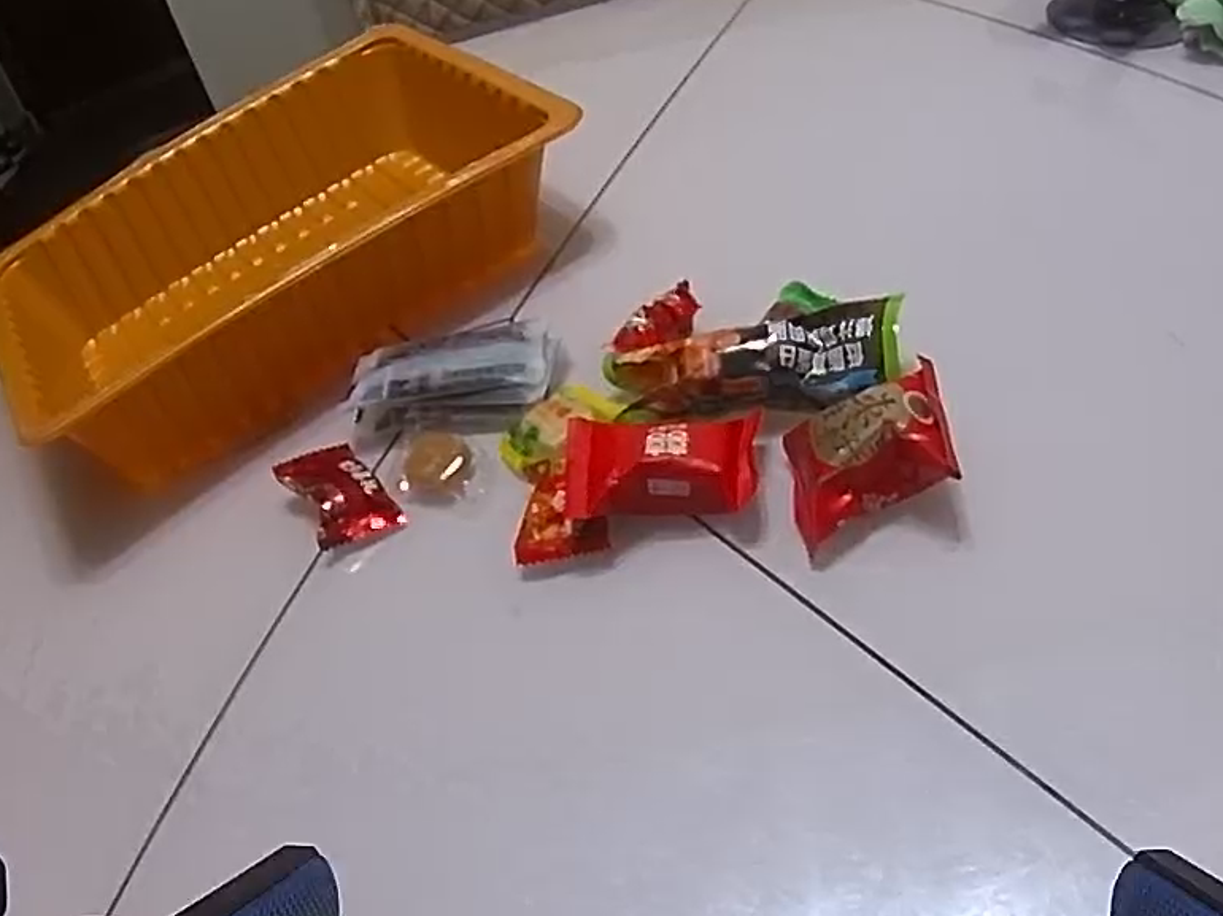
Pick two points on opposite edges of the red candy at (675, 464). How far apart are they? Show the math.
Physical span ≈ 6.6 cm
Edge pixels: (564, 467), (755, 463)
Span in the image = √((755 − 564)² + (467 − 463)²) = 191 px
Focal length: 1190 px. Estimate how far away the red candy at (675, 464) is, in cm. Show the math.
Depth = focal length × physical span / span in the image = 1190 × 6.6 / 191 = 41.1 cm
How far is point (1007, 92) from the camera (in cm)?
56.6
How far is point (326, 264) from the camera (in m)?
0.446
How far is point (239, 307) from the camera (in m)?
0.434
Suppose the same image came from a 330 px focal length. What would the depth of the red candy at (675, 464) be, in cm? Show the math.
Depth = focal length × physical span / span in the image = 330 × 6.6 / 191 = 11.4 cm
